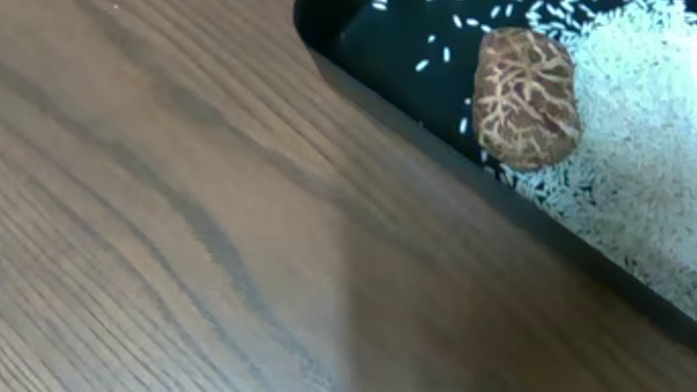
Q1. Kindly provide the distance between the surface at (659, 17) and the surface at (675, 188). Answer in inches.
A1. 3.1

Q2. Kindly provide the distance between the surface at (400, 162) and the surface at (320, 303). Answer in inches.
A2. 2.8

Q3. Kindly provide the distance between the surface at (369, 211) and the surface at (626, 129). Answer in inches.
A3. 4.4

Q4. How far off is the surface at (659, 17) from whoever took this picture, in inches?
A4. 12.3

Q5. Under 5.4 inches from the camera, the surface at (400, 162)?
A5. no

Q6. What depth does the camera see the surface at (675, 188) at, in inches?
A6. 11.4

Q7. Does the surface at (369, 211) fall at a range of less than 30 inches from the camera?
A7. yes

